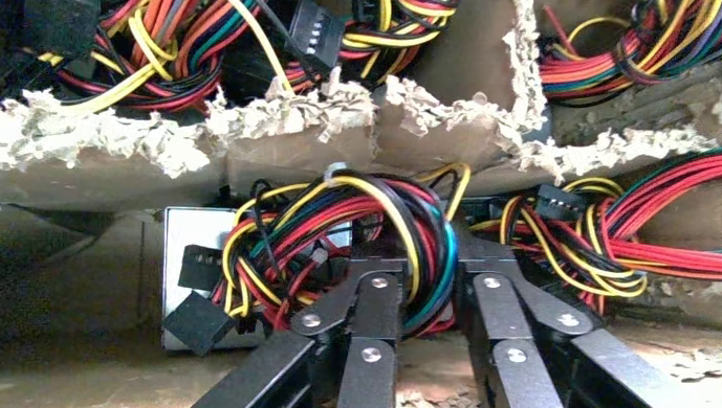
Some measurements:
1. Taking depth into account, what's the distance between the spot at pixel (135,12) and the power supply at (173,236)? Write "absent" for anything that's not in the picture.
About 8.8 centimetres apart.
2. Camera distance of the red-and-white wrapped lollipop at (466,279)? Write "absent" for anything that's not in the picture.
absent
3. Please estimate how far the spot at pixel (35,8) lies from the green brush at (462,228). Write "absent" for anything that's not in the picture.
absent
